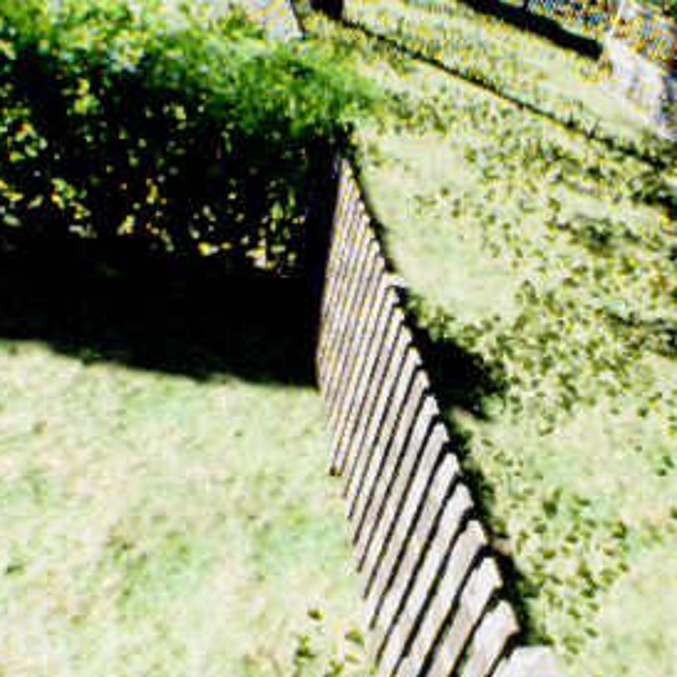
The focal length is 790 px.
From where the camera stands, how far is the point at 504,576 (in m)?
4.62

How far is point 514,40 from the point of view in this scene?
77.8 feet

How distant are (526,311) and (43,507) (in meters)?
5.09

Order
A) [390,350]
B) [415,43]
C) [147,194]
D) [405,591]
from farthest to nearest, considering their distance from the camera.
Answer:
[415,43]
[147,194]
[390,350]
[405,591]

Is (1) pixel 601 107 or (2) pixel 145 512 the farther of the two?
(1) pixel 601 107

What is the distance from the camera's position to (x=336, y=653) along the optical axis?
385cm

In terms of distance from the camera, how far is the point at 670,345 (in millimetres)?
8174

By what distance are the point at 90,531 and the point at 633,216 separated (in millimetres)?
10110

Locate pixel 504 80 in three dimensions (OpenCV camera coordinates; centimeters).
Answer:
(378, -560, 1802)

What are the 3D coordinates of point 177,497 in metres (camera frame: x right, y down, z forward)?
(-0.89, 0.92, 4.60)

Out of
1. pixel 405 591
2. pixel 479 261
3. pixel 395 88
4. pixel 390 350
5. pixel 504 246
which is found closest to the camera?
pixel 405 591

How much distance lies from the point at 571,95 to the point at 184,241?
607 inches

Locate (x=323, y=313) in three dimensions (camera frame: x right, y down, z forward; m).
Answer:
(-0.07, -0.15, 5.87)

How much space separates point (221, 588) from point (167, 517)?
1.89 feet

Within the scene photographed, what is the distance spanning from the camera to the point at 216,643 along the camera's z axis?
149 inches

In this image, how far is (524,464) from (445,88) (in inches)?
433

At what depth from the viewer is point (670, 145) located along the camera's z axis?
17.7 m

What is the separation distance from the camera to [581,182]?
1281 cm

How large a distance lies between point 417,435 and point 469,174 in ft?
27.8

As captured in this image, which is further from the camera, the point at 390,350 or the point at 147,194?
the point at 147,194

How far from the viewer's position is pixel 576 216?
11.2 meters

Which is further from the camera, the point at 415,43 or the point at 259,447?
the point at 415,43

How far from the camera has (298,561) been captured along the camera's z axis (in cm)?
437
